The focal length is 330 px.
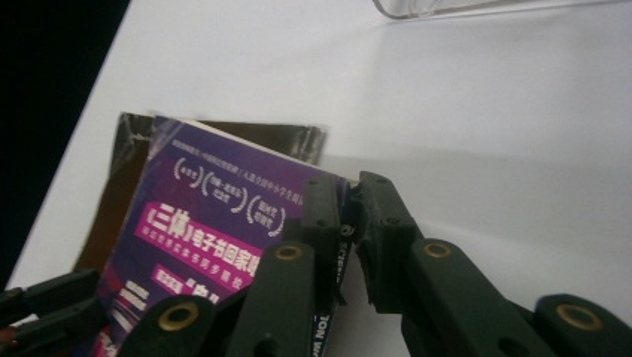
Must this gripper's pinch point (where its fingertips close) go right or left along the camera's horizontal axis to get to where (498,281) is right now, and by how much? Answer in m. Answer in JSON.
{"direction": "right", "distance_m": 0.048}

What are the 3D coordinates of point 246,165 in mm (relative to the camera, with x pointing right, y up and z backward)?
(-35, 7, -166)

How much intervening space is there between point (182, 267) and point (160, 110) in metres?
0.152

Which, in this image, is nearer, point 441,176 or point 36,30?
point 441,176

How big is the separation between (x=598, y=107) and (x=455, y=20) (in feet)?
0.213

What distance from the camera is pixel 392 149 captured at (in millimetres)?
135

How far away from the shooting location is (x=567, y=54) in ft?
0.355

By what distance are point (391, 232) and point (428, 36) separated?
0.105 m

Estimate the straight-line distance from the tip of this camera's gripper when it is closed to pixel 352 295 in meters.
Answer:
0.041

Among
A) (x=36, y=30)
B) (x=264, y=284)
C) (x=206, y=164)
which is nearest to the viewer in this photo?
(x=264, y=284)

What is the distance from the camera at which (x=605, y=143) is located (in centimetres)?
9.5

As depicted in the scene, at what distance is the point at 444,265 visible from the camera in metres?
0.065

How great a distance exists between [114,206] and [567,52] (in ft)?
0.967

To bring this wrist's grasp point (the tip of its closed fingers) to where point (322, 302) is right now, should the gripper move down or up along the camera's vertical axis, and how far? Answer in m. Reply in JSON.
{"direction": "down", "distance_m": 0.025}

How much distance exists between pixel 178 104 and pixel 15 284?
297mm

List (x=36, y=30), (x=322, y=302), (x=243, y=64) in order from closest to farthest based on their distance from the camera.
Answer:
1. (x=322, y=302)
2. (x=243, y=64)
3. (x=36, y=30)

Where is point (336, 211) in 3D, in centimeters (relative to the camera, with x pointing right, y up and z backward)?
(0.5, -0.8, -8.4)

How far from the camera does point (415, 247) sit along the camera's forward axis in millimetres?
72

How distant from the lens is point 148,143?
25.3cm

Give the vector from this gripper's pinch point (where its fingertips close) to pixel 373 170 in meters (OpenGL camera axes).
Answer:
(0.015, 0.010, -0.025)

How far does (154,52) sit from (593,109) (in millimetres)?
338

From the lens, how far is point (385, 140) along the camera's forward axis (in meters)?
0.138

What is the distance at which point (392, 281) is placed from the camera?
0.259ft

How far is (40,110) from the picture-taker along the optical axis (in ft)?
2.684

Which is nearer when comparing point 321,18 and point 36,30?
point 321,18

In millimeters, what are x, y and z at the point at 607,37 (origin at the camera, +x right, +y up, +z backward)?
(93, 45, -103)
